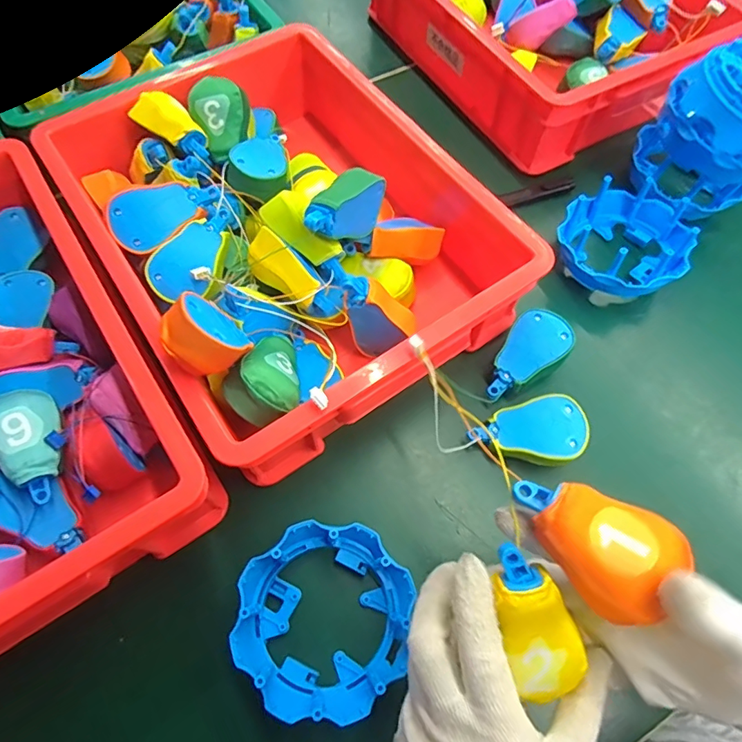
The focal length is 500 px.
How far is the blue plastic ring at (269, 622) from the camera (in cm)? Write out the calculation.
Edges: (316, 520), (316, 722)
Real size ~ 12.4 cm
Apparent size = 722 - 520 = 202 px
Depth = focal length * real size / apparent size = 500 * 12.4 / 202 = 30.7 cm
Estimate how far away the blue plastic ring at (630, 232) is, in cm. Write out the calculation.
Edges: (579, 195), (662, 287)
Real size ~ 10.7 cm
Apparent size = sqrt((662 - 579)**2 + (287 - 195)**2) = 124 px
Depth = focal length * real size / apparent size = 500 * 10.7 / 124 = 43.1 cm
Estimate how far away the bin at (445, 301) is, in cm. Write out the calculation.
Edges: (114, 94), (321, 452)
Real size ~ 32.9 cm
Apparent size = sqrt((321 - 114)**2 + (452 - 94)**2) = 414 px
Depth = focal length * real size / apparent size = 500 * 32.9 / 414 = 39.7 cm
